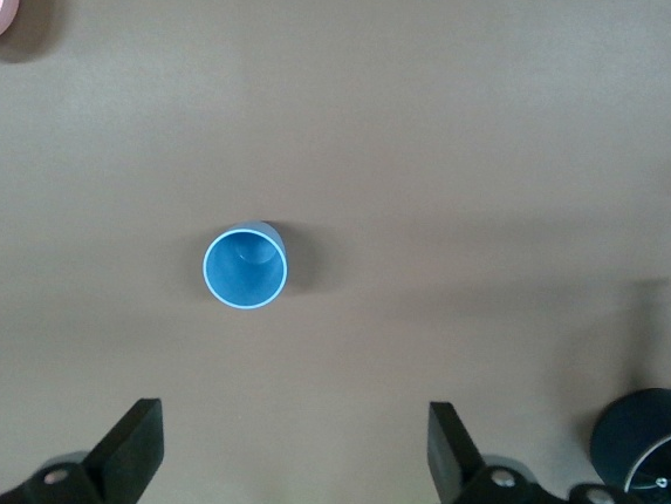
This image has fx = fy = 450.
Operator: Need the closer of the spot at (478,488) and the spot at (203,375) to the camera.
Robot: The spot at (478,488)
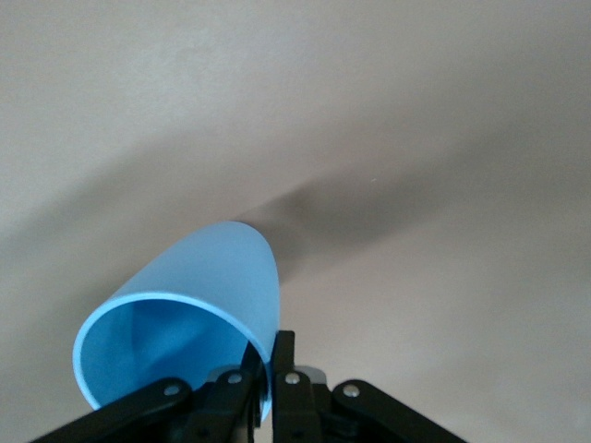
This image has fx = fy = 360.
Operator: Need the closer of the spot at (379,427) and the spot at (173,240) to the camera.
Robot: The spot at (379,427)
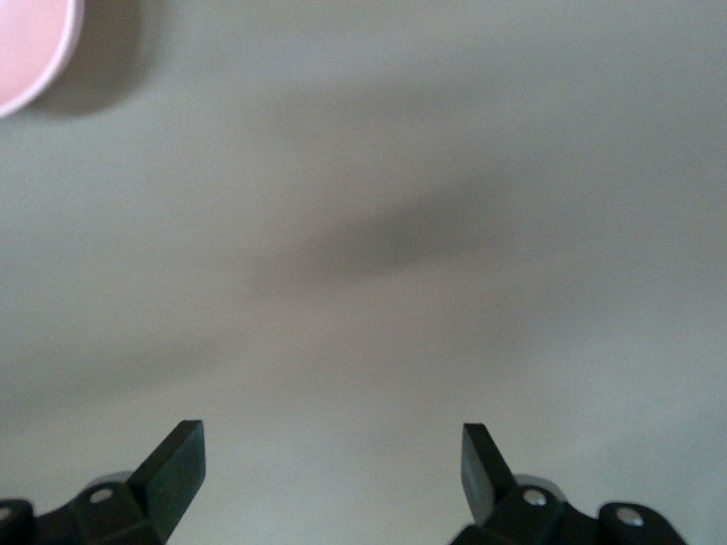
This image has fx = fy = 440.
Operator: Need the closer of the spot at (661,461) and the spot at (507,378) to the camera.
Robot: The spot at (507,378)
